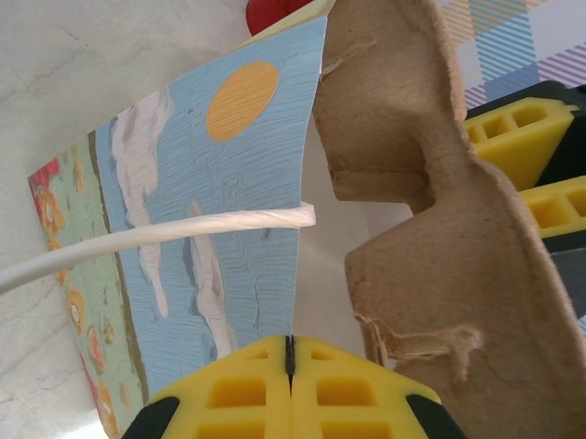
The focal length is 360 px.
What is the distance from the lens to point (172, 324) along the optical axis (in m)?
0.165

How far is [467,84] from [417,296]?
73.5 cm

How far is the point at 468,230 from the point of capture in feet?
0.315

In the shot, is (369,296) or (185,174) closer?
(369,296)

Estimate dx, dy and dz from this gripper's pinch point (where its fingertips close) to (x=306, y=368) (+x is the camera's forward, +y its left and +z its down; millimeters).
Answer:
(-21, -3, -6)

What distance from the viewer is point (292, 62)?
104mm

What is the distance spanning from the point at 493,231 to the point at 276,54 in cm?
7.9

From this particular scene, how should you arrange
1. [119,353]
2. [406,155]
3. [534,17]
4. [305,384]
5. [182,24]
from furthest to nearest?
[534,17], [182,24], [119,353], [406,155], [305,384]

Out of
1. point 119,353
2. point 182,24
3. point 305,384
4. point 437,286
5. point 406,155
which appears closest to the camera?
point 305,384

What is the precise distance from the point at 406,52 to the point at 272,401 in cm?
11.0

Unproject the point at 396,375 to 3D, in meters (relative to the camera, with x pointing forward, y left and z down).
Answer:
(0.069, -0.021, 0.030)

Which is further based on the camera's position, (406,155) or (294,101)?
(406,155)

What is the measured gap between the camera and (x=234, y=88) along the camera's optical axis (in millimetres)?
117

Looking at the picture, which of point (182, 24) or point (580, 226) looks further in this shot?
point (182, 24)

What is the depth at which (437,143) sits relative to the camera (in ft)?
0.360

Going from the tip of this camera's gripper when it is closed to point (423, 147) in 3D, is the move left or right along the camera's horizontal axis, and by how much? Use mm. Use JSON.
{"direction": "right", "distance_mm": 43}

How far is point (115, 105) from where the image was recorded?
0.340m

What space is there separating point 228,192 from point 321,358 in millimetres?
64

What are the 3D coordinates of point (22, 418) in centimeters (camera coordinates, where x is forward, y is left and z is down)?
(27.4, 20.4, 15.2)

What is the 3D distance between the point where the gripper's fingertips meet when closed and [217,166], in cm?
6.7

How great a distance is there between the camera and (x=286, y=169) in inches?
4.07

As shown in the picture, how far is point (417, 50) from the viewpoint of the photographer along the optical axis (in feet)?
0.374

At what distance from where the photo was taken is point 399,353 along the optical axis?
0.345 feet

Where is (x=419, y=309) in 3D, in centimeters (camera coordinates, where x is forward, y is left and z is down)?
(9.9, -3.7, 2.5)

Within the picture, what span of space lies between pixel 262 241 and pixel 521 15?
74.4 cm

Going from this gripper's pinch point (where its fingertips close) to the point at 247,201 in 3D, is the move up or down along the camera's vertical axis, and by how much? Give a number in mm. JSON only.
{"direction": "up", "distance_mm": 41}
